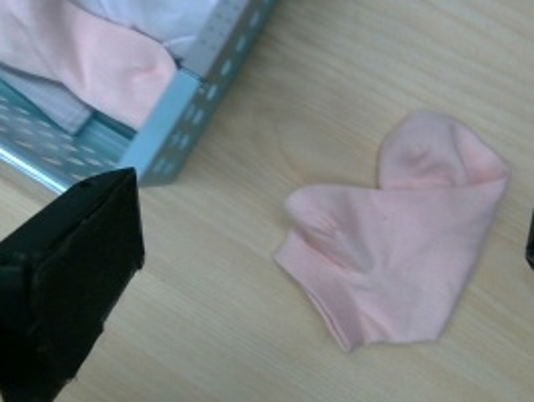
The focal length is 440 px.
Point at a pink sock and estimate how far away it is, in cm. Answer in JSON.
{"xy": [382, 246], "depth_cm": 22.9}
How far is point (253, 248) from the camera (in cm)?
24.3
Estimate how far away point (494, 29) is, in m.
0.24
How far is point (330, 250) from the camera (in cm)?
23.1
